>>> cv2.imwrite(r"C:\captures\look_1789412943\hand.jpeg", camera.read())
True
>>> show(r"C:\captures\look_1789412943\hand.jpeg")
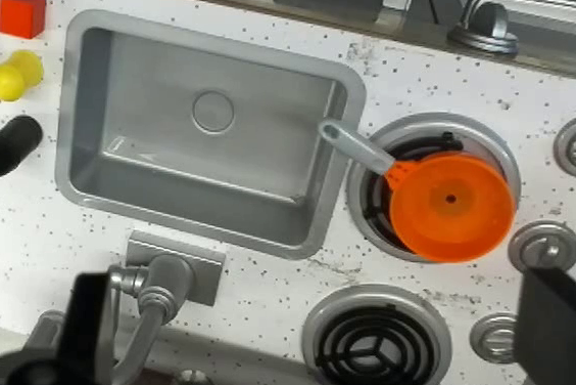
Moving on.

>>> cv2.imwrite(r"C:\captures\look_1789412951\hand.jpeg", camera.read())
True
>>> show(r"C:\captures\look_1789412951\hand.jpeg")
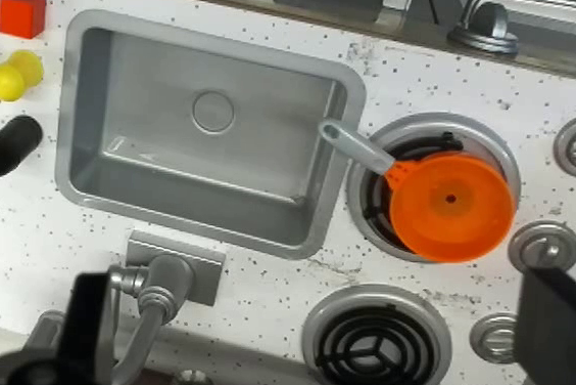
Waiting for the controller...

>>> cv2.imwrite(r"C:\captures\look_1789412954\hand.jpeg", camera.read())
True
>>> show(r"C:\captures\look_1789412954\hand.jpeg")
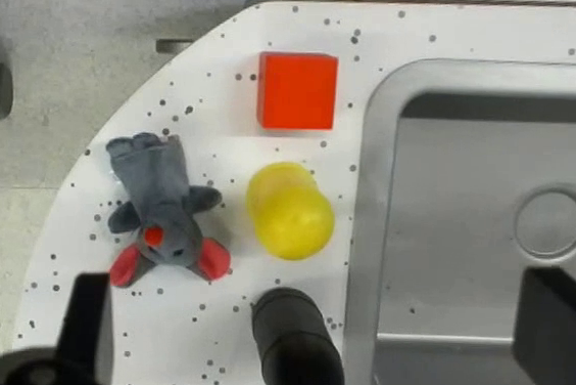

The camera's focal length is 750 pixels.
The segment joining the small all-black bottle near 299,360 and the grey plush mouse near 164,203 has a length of 85 mm.
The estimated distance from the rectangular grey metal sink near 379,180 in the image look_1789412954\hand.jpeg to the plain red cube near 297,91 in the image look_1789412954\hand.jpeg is 65 mm.
